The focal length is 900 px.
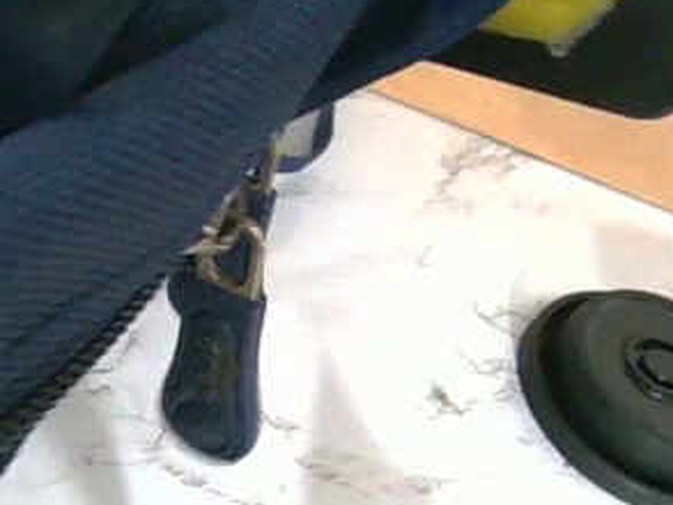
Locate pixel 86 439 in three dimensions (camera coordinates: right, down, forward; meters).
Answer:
(-0.072, 0.054, 0.250)

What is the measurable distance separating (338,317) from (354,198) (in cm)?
6.4

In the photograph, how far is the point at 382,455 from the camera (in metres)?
0.282

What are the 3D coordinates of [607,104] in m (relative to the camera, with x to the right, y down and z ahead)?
(0.028, -0.015, 0.102)

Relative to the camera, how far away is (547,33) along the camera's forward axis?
0.331 feet

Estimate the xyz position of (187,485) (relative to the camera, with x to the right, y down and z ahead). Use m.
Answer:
(-0.043, 0.067, 0.251)

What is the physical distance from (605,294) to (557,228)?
0.055 meters

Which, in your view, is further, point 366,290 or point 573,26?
point 366,290

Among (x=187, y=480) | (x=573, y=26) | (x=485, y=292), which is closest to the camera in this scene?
(x=573, y=26)

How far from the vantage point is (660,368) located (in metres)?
0.319

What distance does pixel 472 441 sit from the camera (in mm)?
298

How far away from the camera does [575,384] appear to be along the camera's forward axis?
31.2 cm

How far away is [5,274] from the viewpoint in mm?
59

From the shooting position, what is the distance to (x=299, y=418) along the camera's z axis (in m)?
0.281

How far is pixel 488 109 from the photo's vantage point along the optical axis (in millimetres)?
414

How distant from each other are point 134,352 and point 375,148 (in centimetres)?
15.6

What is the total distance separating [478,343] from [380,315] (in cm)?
3.7

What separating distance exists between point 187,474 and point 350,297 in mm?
97

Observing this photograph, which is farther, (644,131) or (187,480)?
(644,131)

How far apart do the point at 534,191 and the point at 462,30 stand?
0.313m

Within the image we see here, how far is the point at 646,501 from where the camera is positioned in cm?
29.9

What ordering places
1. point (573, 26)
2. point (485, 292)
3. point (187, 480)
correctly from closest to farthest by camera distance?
point (573, 26) < point (187, 480) < point (485, 292)

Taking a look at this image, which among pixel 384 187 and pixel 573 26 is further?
pixel 384 187
